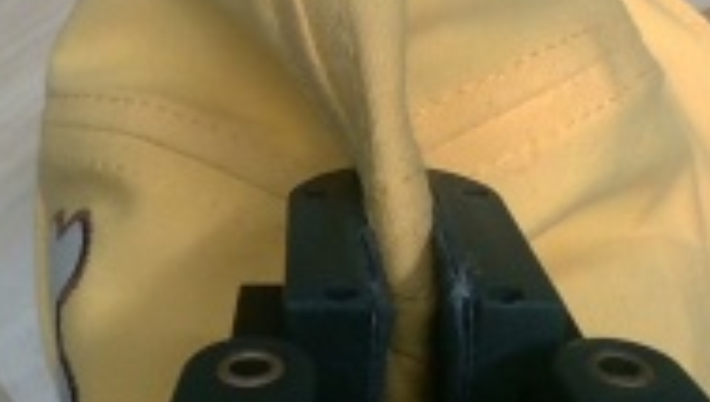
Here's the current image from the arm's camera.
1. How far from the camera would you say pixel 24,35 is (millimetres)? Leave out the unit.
397
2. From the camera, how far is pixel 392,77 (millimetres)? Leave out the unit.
98
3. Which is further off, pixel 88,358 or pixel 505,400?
pixel 88,358
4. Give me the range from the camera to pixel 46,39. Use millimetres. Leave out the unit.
396
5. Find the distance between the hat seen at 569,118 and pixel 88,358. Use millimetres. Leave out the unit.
91
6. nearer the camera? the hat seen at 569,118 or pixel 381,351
pixel 381,351
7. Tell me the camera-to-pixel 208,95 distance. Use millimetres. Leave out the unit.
138
